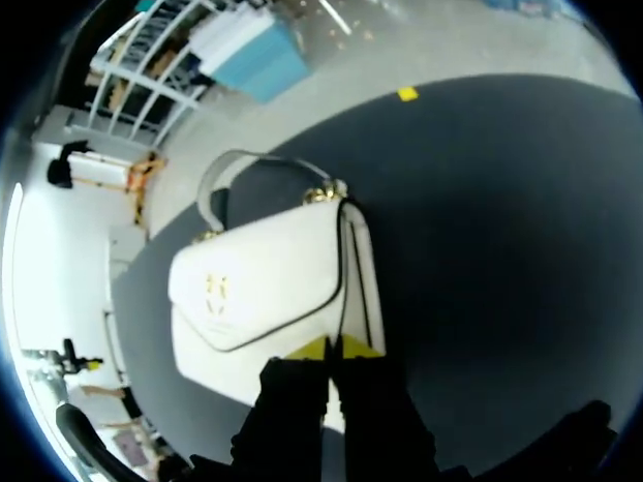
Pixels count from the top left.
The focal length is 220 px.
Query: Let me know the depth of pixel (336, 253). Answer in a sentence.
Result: I'd say 11.9 cm.
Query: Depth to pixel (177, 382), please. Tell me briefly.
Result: Maybe 28.9 cm.
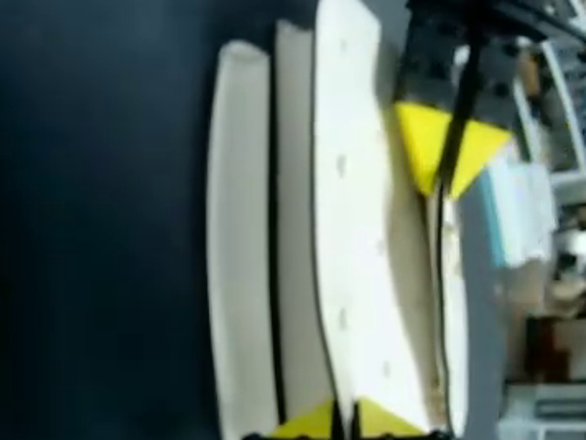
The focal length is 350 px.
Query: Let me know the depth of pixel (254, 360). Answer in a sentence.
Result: I'd say 12.7 cm.
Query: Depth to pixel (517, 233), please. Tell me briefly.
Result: Maybe 140.2 cm.
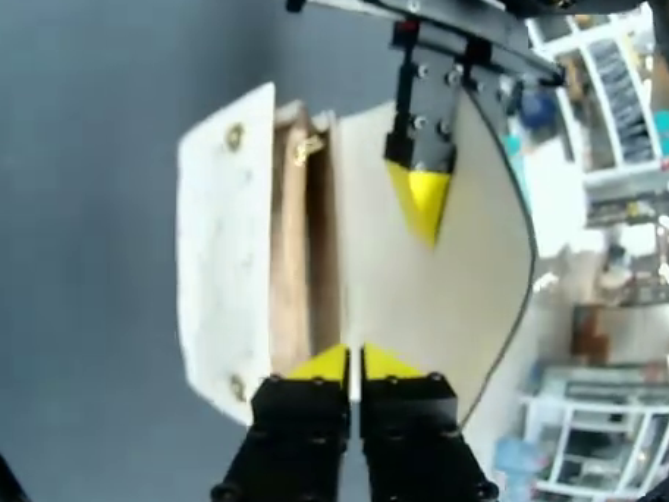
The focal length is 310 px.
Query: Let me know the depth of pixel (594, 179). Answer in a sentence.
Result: I'd say 185.1 cm.
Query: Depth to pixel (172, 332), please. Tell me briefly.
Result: Maybe 23.0 cm.
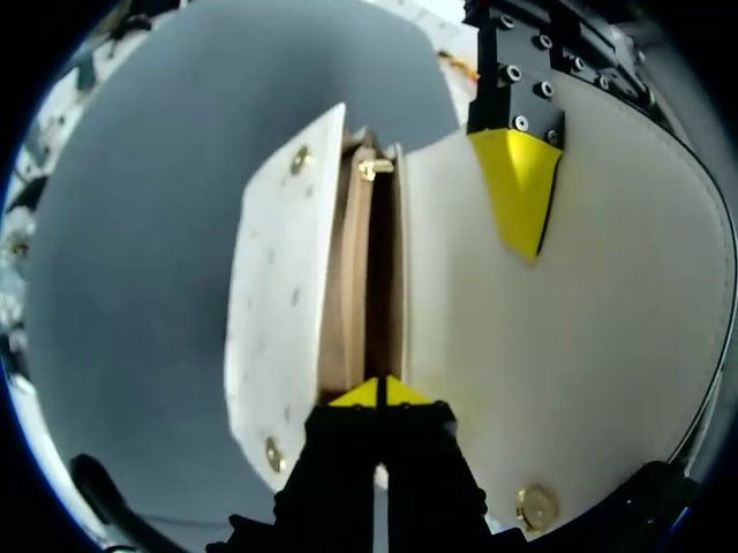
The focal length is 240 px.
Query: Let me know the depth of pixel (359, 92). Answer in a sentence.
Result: I'd say 29.3 cm.
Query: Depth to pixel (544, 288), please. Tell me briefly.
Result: Maybe 6.7 cm.
